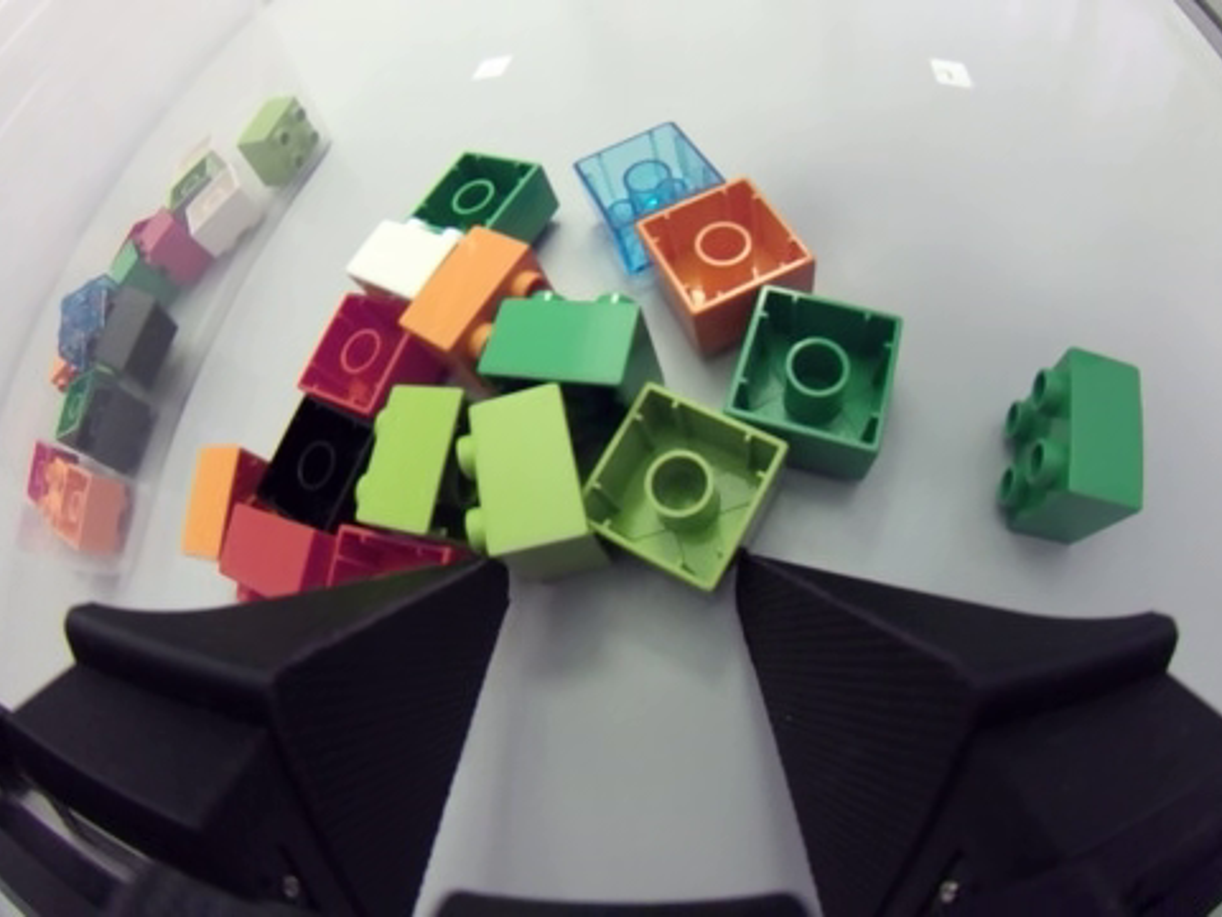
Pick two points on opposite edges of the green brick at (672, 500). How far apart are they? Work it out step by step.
Real size ≈ 3.2 cm
Edge pixels: (644, 558), (716, 414)
Size in pixels = √((716 − 644)² + (558 − 414)²) = 161 px
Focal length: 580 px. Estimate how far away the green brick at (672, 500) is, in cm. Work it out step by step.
Depth = focal length × real size ÷ size in pixels = 580 × 3.2 ÷ 161 = 11.5 cm
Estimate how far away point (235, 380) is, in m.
0.184
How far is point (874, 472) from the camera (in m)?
0.121
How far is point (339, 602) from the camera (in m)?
0.062
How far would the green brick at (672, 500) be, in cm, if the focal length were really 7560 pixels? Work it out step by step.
Depth = focal length × real size ÷ size in pixels = 7560 × 3.2 ÷ 161 = 150.3 cm
